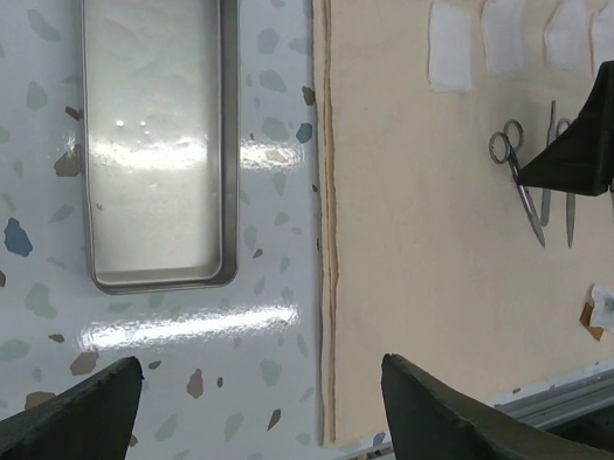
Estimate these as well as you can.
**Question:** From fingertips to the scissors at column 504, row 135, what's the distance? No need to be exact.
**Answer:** 39 centimetres

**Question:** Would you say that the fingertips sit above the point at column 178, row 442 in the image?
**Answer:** yes

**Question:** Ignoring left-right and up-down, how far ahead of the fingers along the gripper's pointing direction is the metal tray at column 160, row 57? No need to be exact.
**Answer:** 21 centimetres

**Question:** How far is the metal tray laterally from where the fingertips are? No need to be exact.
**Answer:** left: 7 centimetres

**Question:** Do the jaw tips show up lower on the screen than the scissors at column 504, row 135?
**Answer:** yes

